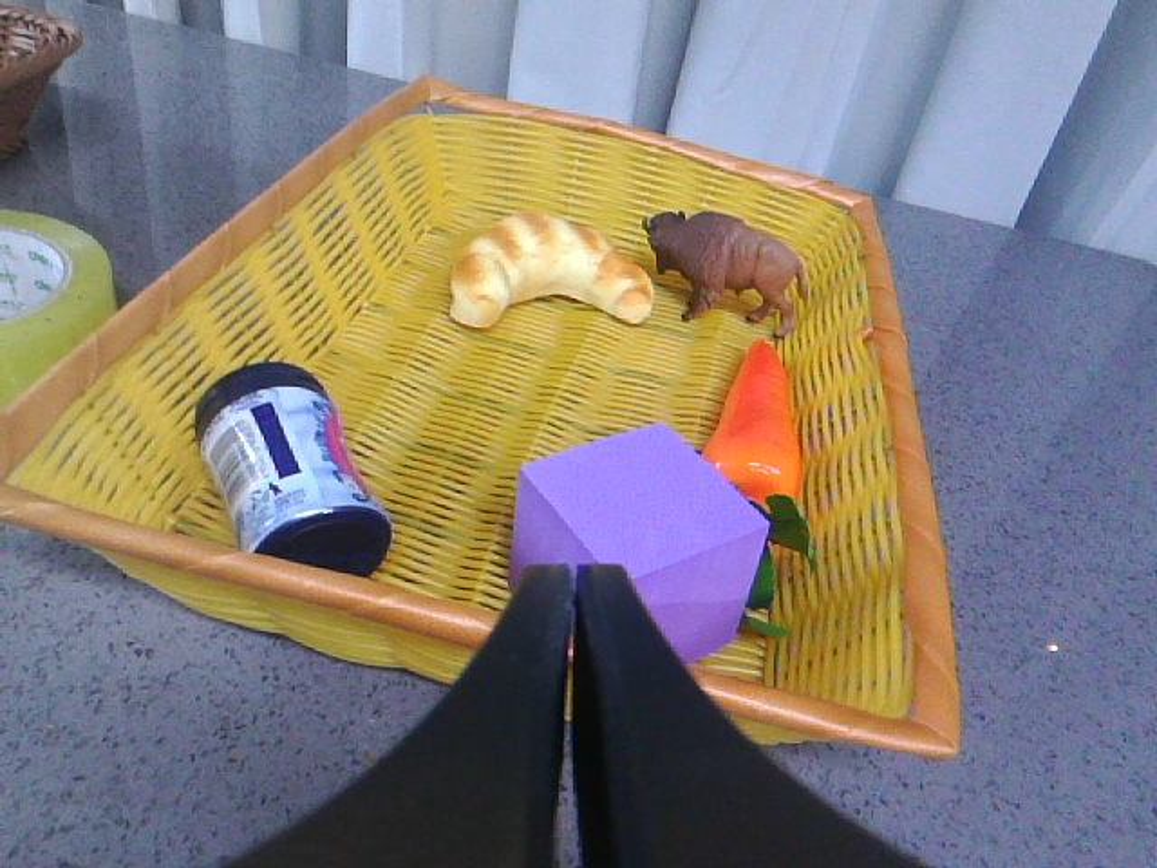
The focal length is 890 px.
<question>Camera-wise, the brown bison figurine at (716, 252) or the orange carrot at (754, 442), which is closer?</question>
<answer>Between the brown bison figurine at (716, 252) and the orange carrot at (754, 442), the lens is nearest to the orange carrot.</answer>
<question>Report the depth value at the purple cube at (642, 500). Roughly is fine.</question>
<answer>In this image, the depth of the purple cube at (642, 500) is roughly 29 cm.</answer>
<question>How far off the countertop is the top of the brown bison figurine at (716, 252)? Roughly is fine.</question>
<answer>Measured up from the countertop, the highest point of the brown bison figurine at (716, 252) is at 6 cm.</answer>
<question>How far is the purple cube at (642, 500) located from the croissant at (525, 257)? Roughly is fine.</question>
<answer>Taking depth into account, the purple cube at (642, 500) and the croissant at (525, 257) are 21 cm apart.</answer>
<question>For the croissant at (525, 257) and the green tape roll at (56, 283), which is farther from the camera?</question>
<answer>Between the croissant at (525, 257) and the green tape roll at (56, 283), the more distant from the lens is the croissant.</answer>
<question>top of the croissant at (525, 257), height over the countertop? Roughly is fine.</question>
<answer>The top of the croissant at (525, 257) is 5 cm above the countertop.</answer>
